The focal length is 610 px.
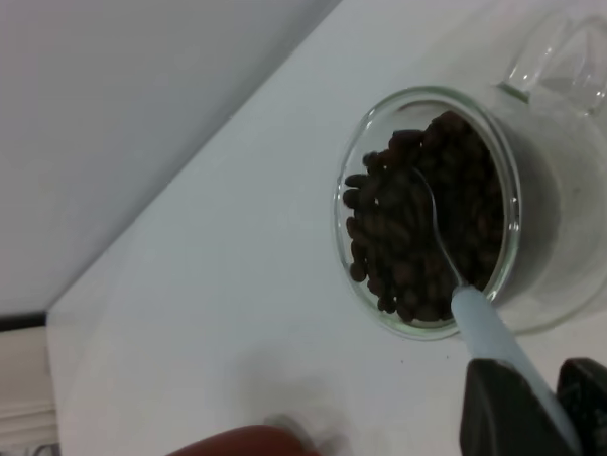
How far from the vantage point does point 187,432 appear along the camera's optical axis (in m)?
0.545

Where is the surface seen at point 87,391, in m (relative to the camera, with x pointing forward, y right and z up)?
(0.774, -0.274, -0.208)

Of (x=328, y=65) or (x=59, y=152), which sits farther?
(x=59, y=152)

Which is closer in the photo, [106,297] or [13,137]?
[13,137]

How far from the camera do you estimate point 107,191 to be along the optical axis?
580 mm

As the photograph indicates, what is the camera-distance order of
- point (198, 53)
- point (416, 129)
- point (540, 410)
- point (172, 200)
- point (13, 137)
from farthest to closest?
point (172, 200)
point (13, 137)
point (198, 53)
point (416, 129)
point (540, 410)

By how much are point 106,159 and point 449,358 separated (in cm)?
35.0

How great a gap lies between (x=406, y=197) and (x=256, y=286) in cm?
24.4

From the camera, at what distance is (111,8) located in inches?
14.33

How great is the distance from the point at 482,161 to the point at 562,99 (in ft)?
0.239

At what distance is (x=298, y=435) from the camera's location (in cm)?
40.8

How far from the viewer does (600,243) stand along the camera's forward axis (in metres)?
0.240

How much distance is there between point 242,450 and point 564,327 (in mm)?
205

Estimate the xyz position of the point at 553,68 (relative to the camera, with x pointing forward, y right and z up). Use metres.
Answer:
(0.254, 0.101, 0.065)

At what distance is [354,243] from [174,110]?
0.929 feet

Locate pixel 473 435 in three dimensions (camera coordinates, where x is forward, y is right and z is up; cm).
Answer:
(11.9, 3.2, -4.0)

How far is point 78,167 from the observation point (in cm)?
52.9

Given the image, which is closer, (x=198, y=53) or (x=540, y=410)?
(x=540, y=410)

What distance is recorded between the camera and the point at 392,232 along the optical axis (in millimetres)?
222

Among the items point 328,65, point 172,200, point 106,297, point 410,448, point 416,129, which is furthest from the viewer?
point 106,297

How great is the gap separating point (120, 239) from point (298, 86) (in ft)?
1.145

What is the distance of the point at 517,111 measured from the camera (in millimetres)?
267

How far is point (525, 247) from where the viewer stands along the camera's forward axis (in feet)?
0.644
